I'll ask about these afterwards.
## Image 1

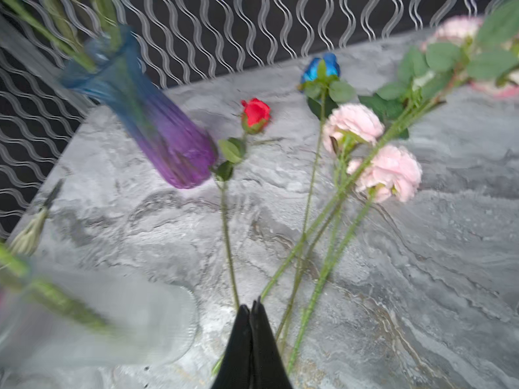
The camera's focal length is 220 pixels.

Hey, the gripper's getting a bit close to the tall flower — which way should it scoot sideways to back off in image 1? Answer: Left.
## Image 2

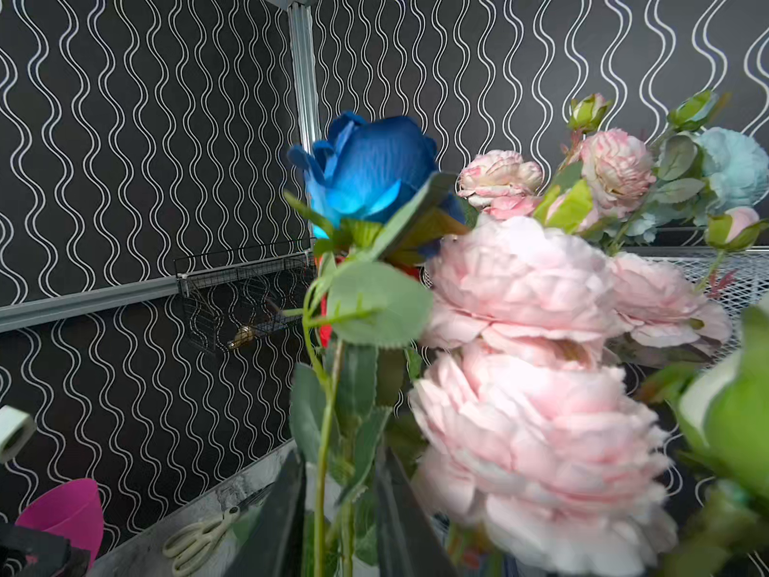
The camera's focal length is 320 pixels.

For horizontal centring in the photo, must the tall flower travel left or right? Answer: Left.
